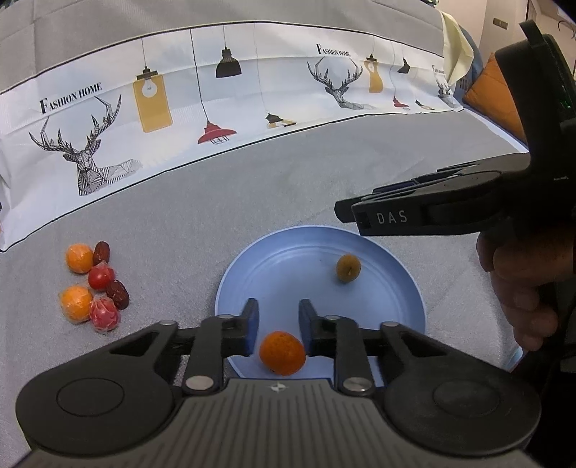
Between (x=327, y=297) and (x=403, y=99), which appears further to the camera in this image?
(x=403, y=99)

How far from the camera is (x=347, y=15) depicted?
1.671 ft

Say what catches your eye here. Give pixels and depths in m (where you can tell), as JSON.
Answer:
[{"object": "orange fruit", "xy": [282, 352], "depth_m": 0.192}, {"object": "blue plate", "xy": [395, 306], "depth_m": 0.253}, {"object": "small yellow-brown fruit", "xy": [348, 266], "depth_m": 0.266}, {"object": "orange cushion", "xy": [493, 97]}]

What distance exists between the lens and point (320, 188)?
0.384 m

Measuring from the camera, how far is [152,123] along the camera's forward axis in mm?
431

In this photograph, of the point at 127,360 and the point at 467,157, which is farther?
the point at 467,157

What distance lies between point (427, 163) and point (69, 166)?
2.257ft

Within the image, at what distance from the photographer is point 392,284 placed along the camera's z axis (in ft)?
0.870

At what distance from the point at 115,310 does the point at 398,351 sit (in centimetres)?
24.7

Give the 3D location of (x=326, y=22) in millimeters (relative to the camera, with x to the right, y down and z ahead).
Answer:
(115, -547, 500)

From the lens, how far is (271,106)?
0.546 metres

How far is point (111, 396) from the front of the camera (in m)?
0.049

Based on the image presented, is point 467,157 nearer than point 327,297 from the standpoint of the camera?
No

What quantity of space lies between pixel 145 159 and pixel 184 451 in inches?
18.64

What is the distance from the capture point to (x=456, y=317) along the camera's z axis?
246 millimetres

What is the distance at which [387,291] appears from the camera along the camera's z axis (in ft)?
0.870

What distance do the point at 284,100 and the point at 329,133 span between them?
0.476 feet

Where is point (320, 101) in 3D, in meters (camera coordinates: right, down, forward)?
(0.099, -0.347, 0.602)
